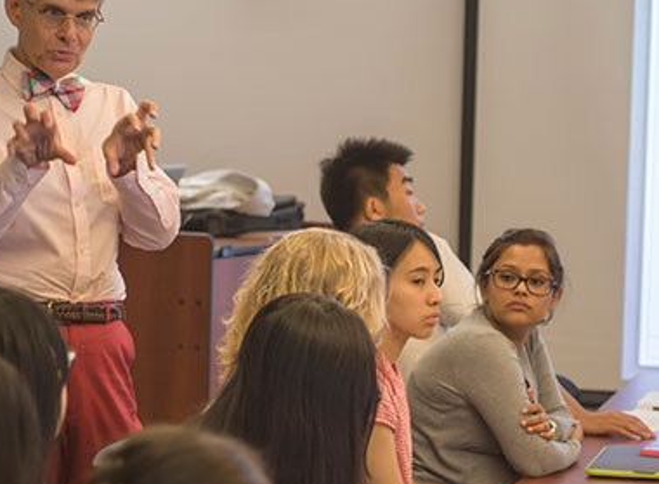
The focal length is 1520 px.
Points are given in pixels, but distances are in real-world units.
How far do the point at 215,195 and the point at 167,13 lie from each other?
111 centimetres

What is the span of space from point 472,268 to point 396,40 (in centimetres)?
86

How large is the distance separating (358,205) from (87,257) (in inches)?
51.9

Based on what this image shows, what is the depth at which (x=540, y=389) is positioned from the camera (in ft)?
11.3

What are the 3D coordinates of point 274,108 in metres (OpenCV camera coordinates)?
(-0.20, -0.48, 5.54)

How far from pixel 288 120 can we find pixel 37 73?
2.56 meters

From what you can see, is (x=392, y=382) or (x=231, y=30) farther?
(x=231, y=30)

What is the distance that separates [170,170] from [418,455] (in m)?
1.86

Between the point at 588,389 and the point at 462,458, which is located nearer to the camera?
the point at 462,458

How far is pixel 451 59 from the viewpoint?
539cm

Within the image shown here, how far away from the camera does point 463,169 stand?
5.34m

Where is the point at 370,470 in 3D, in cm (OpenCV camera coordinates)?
(7, 39, 263)

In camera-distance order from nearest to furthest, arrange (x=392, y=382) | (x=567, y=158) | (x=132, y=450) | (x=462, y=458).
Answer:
(x=132, y=450), (x=392, y=382), (x=462, y=458), (x=567, y=158)

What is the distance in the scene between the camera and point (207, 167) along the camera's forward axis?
18.4 feet

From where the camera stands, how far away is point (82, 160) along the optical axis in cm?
302

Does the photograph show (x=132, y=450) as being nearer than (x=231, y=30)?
Yes

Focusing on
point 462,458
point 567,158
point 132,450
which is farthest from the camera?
point 567,158

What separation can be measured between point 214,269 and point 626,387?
1.23m

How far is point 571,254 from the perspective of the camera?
529 cm

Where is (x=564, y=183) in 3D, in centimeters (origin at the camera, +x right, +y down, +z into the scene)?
(82, -21, 529)

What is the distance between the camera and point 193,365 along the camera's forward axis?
439 cm

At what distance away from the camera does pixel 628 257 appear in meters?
5.27

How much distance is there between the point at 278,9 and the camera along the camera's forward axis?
217 inches
